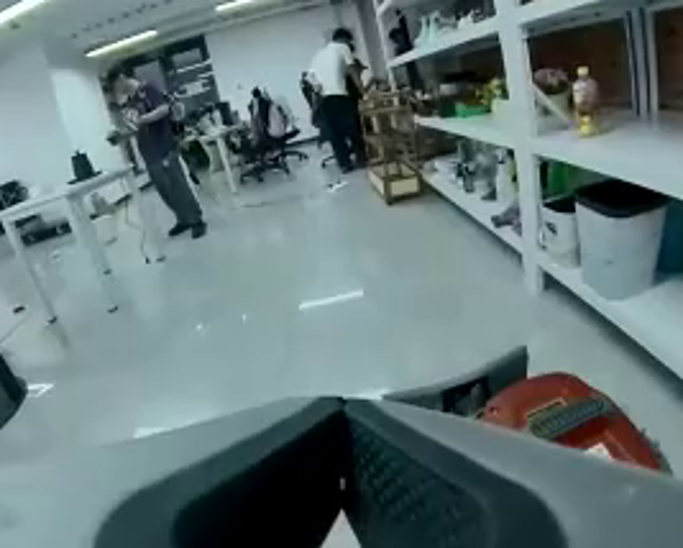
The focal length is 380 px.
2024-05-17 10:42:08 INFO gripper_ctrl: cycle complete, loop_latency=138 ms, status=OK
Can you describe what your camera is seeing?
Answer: My gripper is in front of a bright indoor workspace with a shiny pale floor, white shelves holding various items on the right, tables on the left, and people standing further back.
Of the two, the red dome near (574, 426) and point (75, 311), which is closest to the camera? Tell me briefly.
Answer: Looks like the red dome near (574, 426).
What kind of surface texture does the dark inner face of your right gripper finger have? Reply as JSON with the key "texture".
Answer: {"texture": "bumpy grid"}
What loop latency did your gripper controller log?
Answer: The logged loop latency was 138 ms.
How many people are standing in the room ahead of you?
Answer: I can see two people standing in the room.
